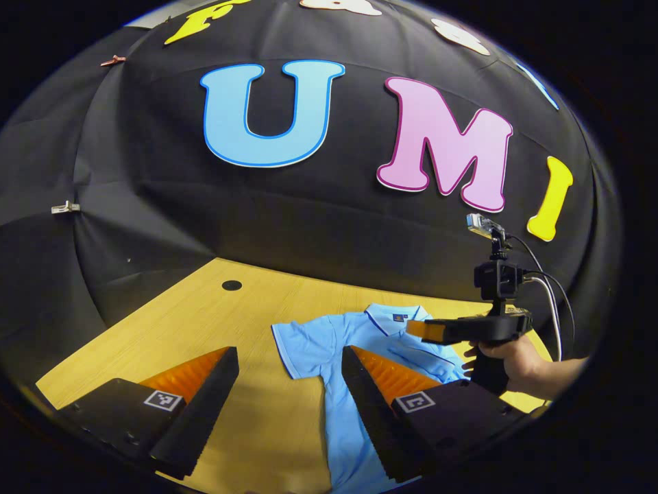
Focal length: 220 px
[INFO] pixel of the wooden table: (x=177, y=322)
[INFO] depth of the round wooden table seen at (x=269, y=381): not visible
